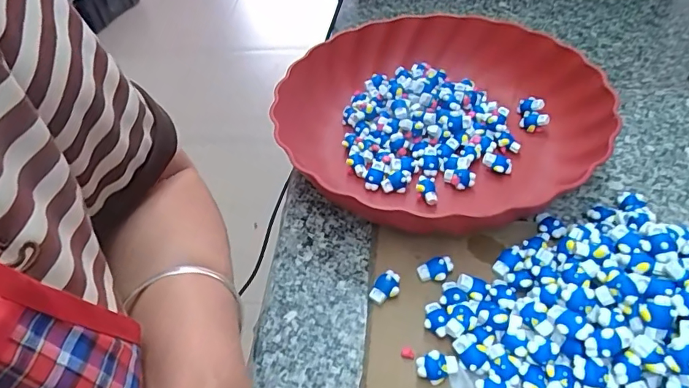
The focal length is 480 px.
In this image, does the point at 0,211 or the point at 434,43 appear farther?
the point at 434,43

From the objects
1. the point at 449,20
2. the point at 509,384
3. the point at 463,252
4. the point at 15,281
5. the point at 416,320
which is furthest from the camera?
the point at 449,20

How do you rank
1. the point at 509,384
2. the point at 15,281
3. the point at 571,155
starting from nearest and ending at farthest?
1. the point at 15,281
2. the point at 509,384
3. the point at 571,155

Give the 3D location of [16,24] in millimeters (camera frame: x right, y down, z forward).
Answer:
(-128, -66, 187)

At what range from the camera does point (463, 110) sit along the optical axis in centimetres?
40.3

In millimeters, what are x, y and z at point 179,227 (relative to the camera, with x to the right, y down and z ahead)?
(-94, 19, 271)

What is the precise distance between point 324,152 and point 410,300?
0.151 metres

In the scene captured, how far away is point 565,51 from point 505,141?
101mm

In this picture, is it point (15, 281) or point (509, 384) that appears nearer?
point (15, 281)

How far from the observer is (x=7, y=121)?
0.162 metres

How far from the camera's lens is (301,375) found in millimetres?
271

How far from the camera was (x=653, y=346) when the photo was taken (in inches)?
9.14

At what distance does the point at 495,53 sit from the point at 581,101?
0.100 meters

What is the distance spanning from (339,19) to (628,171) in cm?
39.4

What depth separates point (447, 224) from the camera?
0.288 meters

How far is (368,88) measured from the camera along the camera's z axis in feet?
1.467

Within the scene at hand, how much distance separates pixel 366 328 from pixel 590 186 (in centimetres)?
20.1

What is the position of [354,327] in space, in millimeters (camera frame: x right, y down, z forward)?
(6, 81, 290)

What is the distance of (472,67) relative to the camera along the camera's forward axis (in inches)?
18.31

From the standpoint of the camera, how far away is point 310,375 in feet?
0.888

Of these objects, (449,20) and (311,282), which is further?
(449,20)

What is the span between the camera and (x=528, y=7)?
0.599 meters

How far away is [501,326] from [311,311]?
11.3 centimetres
